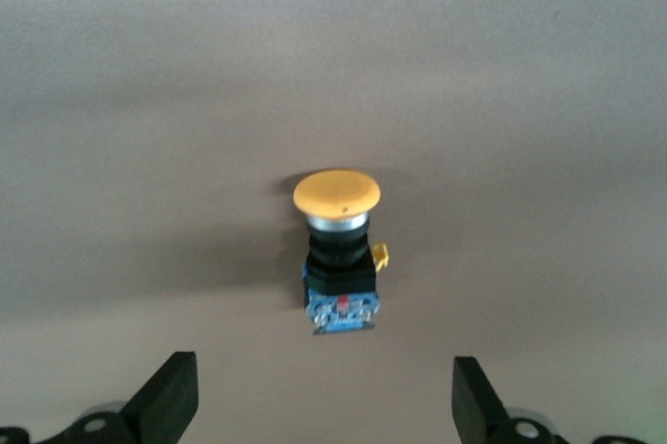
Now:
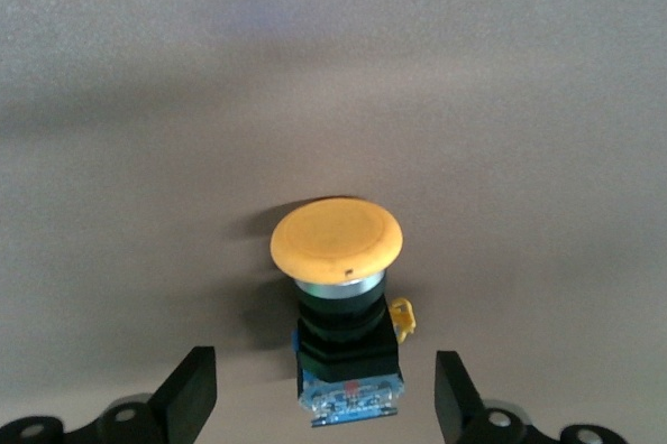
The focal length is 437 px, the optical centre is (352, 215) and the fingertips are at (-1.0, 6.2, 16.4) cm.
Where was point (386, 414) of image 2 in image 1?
[367, 327]
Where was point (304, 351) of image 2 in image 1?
[311, 273]
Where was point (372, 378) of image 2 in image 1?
[357, 294]
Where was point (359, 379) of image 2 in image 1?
[349, 294]
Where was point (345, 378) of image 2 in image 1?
[339, 293]
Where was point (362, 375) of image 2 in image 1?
[351, 291]
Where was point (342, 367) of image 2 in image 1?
[337, 284]
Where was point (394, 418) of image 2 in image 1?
[372, 331]
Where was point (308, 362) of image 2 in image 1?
[313, 281]
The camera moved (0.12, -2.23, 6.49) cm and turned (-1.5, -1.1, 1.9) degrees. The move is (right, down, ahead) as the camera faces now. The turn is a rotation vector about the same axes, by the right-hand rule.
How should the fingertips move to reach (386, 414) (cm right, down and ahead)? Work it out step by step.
In image 1: (367, 327)
Lens distortion: small
Without the rotation = (367, 327) rotated by (1.5, 1.1, -1.9) degrees = (379, 314)
Disparity in y = 314 − 414 = -100 px
Pixels from centre = 314 − 215 = 99 px
Depth = (focal length × move down − pixels from centre × move ahead) ÷ disparity = (437 × (-2.23) − 99 × 6.49) ÷ (-100) = (-974.51 − 642.51) ÷ (-100) = -1617.02 ÷ (-100) = 16.2 cm
Right of the camera = (x − centre x) × depth ÷ focal length = (386 − 352) × 16.2 ÷ 437 = 1.3 cm
Down from the camera = (y − centre y) × depth ÷ focal length = (414 − 215) × 16.2 ÷ 437 = 7.4 cm
From the fingertips = (right, down, depth) − fingertips = (1.3, 7.4, 16.2) − (-1.0, 6.2, 16.4) = (2.3, 1.2, -0.2) cm
If I closed now, would that point be between the fingertips? maybe
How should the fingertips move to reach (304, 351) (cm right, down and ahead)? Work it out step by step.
In image 1: (311, 273)
Lens distortion: small
Without the rotation = (311, 273) rotated by (1.5, 1.1, -1.9) degrees = (321, 262)
Disparity in y = 262 − 351 = -89 px
Pixels from centre = 262 − 215 = 47 px
Depth = (focal length × move down − pixels from centre × move ahead) ÷ disparity = (437 × (-2.23) − 47 × 6.49) ÷ (-89) = (-974.51 − 305.03) ÷ (-89) = -1279.54 ÷ (-89) = 14.4 cm
Right of the camera = (x − centre x) × depth ÷ focal length = (304 − 352) × 14.4 ÷ 437 = -1.6 cm
Down from the camera = (y − centre y) × depth ÷ focal length = (351 − 215) × 14.4 ÷ 437 = 4.5 cm
From the fingertips = (right, down, depth) − fingertips = (-1.6, 4.5, 14.4) − (-1.0, 6.2, 16.4) = (-0.6, -1.7, -2.0) cm
If I closed now, would that point be between the fingertips? no
